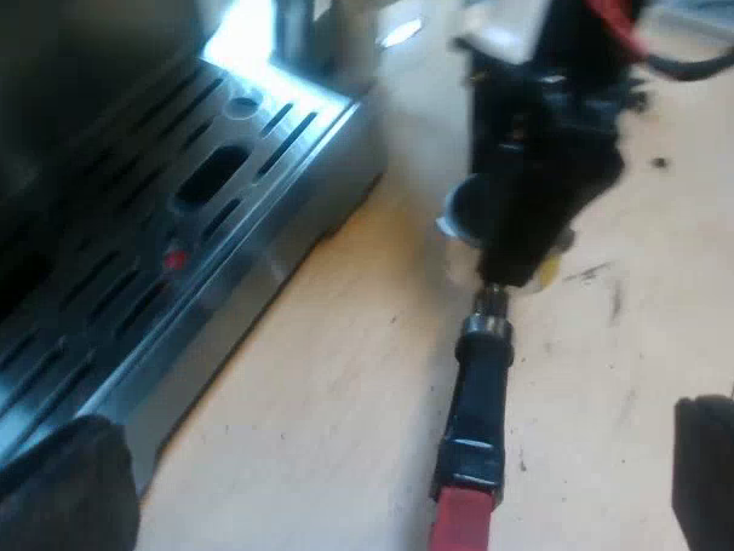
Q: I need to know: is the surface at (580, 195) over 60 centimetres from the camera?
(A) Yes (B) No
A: B
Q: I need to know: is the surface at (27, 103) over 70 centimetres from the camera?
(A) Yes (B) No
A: B
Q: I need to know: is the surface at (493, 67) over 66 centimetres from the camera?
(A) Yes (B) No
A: B
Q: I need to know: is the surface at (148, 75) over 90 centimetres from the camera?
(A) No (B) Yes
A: A
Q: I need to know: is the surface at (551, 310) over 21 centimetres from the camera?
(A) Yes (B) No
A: A
